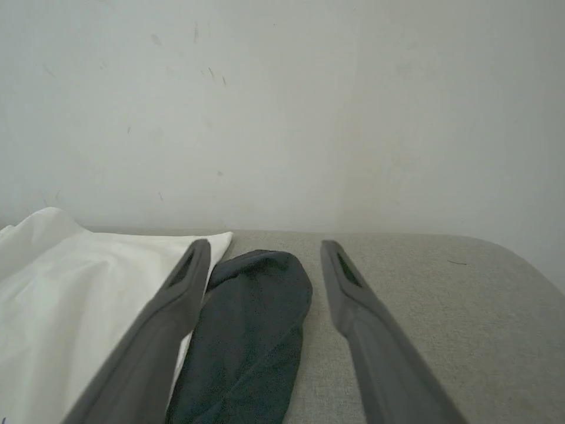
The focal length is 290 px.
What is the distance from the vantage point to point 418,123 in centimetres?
45.3

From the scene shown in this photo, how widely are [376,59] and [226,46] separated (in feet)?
0.706

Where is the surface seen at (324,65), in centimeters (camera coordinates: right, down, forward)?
(6.0, -21.0, 42.0)

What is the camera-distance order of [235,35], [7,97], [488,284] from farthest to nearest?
[7,97]
[235,35]
[488,284]

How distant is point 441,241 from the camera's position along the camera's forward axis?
16.35 inches

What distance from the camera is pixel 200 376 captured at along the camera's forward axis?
203mm

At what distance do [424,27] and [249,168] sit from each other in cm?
32.2

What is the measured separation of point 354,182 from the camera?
50.8cm

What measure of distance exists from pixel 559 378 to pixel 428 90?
36.7 centimetres

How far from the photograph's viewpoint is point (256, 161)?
0.500 m

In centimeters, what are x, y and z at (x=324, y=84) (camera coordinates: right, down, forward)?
(6.1, -18.9, 43.3)

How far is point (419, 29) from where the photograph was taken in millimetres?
391

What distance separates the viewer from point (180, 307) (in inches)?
3.16

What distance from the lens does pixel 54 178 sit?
0.547 metres

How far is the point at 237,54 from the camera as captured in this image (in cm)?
41.8

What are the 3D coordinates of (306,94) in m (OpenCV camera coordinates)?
(0.035, -0.177, 0.441)

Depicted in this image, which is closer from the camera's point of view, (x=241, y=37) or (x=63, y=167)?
(x=241, y=37)

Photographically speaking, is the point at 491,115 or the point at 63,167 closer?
the point at 491,115

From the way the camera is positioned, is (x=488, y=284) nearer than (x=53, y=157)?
Yes

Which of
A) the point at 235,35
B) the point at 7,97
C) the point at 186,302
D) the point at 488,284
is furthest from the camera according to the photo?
the point at 7,97

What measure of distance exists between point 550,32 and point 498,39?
67 millimetres

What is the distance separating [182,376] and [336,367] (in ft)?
0.377

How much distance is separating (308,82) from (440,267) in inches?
12.10
